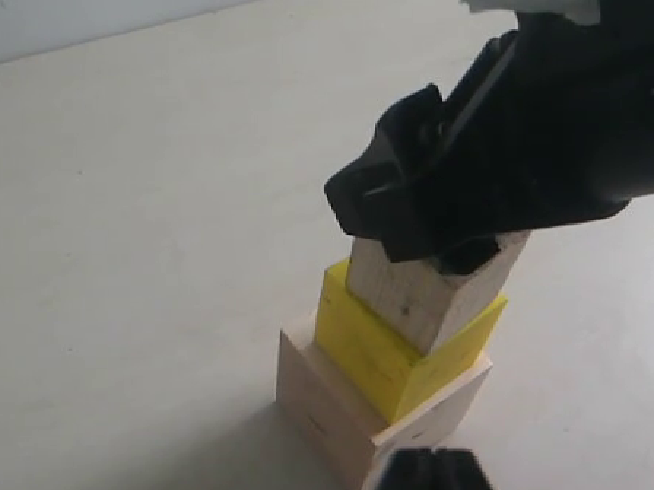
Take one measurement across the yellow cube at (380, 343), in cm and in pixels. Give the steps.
True size ≈ 7.7 cm
Endpoints: (315, 329), (470, 364)
Size in the image = √((470 - 315)² + (364 - 329)²) = 159 px
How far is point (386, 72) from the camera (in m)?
0.613
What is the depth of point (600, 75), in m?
0.181
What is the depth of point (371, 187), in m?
0.235
